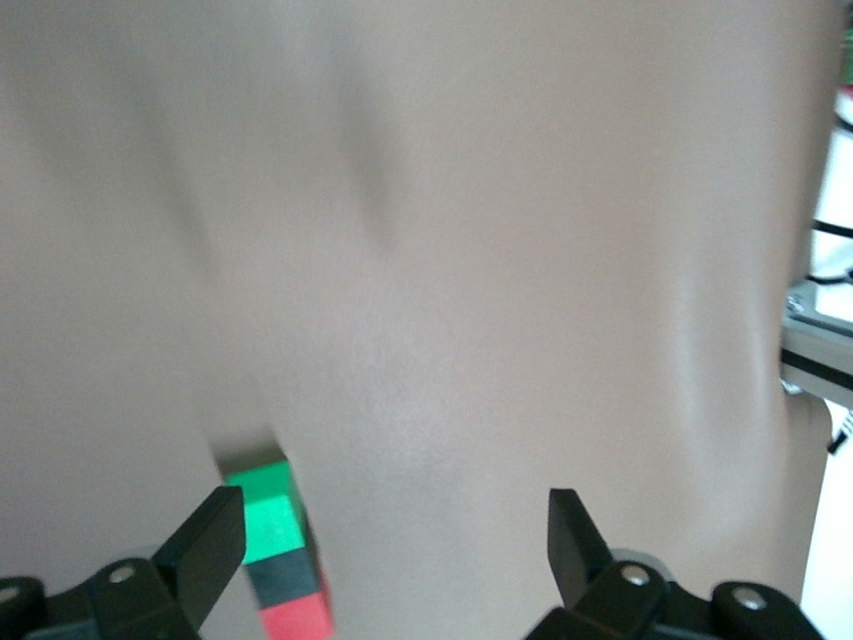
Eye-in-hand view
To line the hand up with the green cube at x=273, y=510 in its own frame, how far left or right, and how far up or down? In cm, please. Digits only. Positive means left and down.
7.4, 4.6
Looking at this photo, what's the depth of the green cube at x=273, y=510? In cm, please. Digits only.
27.6
